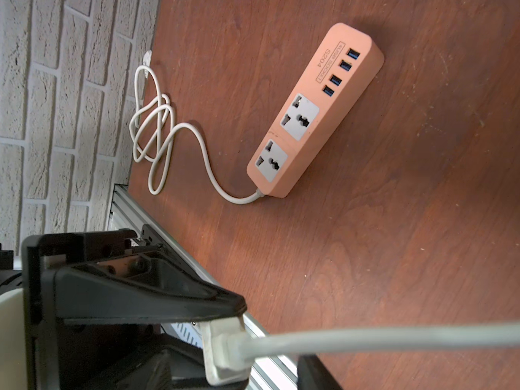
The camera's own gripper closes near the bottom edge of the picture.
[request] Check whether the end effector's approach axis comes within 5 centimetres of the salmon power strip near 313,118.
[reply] no
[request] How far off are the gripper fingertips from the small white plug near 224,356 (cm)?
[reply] 0.8 centimetres
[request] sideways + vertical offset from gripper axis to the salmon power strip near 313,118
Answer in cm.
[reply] 7.0 centimetres right; 6.4 centimetres up
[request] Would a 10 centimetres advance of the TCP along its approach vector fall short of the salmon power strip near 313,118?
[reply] yes
